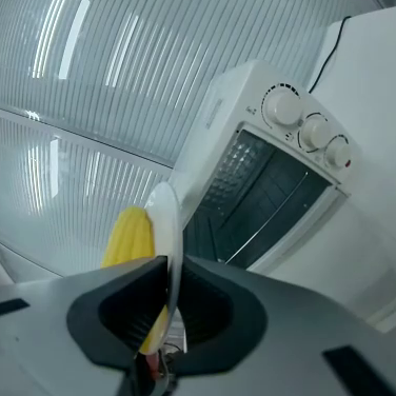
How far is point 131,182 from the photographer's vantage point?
50.8cm

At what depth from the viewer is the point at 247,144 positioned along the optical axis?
1.455ft

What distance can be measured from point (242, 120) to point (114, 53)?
1.356 ft

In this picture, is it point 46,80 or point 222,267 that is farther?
point 46,80

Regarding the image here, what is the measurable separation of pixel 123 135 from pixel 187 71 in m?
0.26

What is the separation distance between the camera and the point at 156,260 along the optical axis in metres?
0.10

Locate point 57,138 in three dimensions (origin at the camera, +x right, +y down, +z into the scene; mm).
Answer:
(-462, -190, 379)

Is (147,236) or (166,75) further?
(166,75)

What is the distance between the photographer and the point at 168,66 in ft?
1.07

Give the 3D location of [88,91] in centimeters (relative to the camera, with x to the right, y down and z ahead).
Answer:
(-30.7, -30.4, 32.4)

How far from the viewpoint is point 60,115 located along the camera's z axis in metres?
0.34

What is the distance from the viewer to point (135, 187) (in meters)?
0.52

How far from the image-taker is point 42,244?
67.3 cm

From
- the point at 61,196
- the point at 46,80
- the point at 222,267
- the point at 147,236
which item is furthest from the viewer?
the point at 61,196

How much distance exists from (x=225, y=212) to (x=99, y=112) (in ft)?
1.69

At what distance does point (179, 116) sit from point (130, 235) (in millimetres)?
378

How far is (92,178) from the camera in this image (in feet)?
1.58

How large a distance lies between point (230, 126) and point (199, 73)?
308 mm

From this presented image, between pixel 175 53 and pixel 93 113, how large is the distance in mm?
291

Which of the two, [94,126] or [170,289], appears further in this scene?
[94,126]

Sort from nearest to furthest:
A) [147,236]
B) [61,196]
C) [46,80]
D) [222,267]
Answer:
[222,267] < [147,236] < [46,80] < [61,196]

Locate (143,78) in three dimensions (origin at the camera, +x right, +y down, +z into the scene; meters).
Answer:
(-0.135, -0.317, 0.336)

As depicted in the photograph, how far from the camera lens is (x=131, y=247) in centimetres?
13.2
